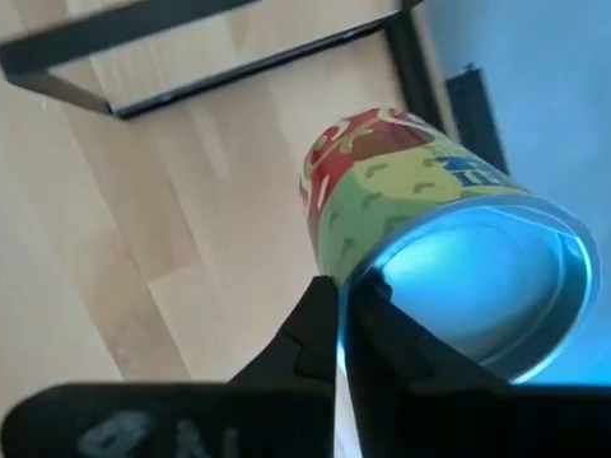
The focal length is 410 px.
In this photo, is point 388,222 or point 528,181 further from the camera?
point 528,181

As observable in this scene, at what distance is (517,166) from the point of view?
134.2 centimetres

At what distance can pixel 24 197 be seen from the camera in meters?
0.28

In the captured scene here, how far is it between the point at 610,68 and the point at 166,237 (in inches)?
63.44

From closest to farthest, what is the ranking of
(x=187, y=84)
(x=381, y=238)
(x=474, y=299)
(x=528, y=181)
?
(x=381, y=238), (x=474, y=299), (x=187, y=84), (x=528, y=181)

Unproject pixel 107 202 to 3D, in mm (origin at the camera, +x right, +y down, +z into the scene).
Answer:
(-146, -19, 298)

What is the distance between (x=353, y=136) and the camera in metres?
0.13

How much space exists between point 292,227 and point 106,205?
0.14 m

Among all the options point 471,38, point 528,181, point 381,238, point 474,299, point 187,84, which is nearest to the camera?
point 381,238

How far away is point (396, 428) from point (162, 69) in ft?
0.82

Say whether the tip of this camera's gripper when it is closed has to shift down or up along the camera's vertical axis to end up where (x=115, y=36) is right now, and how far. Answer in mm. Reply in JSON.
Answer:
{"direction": "up", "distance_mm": 77}

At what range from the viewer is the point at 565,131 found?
1363mm

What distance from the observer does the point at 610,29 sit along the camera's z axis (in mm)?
1338

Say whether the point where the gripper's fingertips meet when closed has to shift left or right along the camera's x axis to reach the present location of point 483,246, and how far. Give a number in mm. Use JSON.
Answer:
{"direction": "right", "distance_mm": 44}

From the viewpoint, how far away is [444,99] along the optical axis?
1.073ft

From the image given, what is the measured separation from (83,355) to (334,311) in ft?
0.99

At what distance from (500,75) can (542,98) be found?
17.1cm

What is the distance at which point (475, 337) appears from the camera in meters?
0.13

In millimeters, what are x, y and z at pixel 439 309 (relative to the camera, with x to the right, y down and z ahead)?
(40, 24, 126)

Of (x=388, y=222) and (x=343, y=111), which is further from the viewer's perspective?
(x=343, y=111)

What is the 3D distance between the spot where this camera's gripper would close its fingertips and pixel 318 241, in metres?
0.02

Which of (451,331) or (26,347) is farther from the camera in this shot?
(26,347)

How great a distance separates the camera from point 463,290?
0.409ft

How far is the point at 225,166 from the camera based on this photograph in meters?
0.31

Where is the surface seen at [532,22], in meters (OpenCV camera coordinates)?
(0.697, -0.635, 1.273)

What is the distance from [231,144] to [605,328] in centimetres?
174.7

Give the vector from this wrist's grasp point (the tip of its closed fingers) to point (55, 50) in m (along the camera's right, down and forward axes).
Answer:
(-0.083, -0.072, 0.012)
